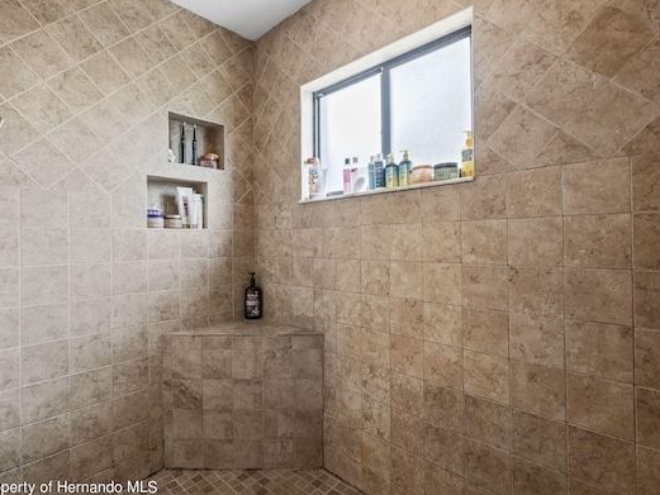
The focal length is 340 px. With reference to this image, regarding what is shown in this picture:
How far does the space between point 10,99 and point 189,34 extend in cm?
100

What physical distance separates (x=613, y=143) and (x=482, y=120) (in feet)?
1.41

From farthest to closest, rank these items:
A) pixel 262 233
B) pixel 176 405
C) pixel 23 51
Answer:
pixel 262 233 → pixel 176 405 → pixel 23 51

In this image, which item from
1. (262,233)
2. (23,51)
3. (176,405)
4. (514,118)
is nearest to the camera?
(514,118)

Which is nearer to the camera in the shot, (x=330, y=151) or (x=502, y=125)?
(x=502, y=125)

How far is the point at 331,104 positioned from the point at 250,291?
130cm

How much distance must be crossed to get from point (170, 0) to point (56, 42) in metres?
0.69

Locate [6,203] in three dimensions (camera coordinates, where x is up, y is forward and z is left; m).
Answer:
(0.19, 1.47, 1.37)

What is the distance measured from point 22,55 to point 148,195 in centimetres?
80

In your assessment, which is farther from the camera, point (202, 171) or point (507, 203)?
point (202, 171)

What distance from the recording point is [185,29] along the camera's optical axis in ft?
6.66

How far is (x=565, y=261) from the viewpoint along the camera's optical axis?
1.14 metres

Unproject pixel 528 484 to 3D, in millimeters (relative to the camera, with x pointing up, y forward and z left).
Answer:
(-829, 1217, -698)

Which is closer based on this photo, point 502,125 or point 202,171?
point 502,125

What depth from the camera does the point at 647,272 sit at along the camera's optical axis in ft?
3.31

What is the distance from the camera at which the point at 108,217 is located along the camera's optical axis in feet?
5.75

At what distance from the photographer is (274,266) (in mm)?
2222

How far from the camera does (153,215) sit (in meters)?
1.93

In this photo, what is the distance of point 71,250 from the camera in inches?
64.5

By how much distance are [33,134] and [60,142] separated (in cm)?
10

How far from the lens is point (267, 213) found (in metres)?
2.28

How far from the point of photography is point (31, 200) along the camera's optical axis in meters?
1.53

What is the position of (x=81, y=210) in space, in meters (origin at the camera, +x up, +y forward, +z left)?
(0.18, 1.67, 1.20)
